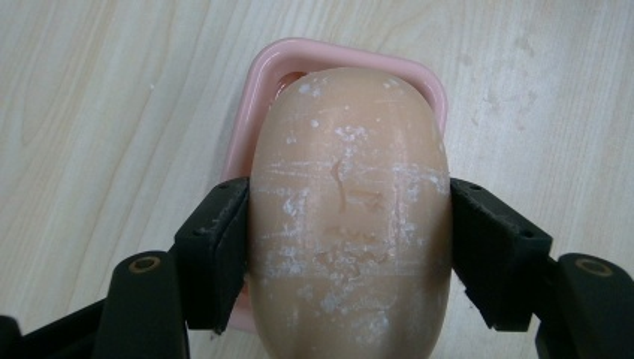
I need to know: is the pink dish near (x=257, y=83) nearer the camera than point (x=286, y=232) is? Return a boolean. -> false
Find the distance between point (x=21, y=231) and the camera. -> 0.164 m
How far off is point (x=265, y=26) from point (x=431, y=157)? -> 0.129 m
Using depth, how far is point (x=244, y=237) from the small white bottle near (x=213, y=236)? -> small white bottle not found
